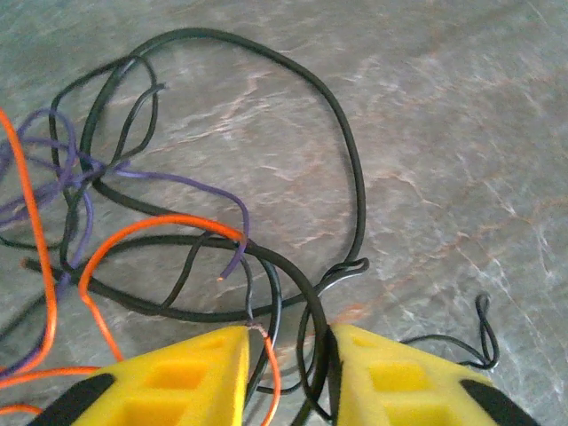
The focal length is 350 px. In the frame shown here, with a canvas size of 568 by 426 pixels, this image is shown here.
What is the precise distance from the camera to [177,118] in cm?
12.7

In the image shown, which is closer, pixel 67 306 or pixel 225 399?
pixel 225 399

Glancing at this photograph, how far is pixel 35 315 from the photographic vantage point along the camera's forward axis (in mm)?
116

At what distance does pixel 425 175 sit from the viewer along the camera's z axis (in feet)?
0.458

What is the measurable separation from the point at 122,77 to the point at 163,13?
0.029 m

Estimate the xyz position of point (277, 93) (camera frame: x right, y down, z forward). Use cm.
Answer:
(-0.1, -4.6, 13.3)

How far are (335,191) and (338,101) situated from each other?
35mm

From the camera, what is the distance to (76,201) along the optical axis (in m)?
0.120

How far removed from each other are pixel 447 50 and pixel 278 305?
126mm

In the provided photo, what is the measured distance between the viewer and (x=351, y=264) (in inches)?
5.21

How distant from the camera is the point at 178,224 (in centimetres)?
12.3

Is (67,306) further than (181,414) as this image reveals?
Yes

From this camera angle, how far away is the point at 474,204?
0.465 feet

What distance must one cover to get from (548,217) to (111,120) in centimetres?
17.9

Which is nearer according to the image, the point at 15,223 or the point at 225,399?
the point at 225,399

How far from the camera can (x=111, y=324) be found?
0.119 meters

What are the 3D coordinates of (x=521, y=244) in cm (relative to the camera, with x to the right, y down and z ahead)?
(10.0, 1.3, 14.4)
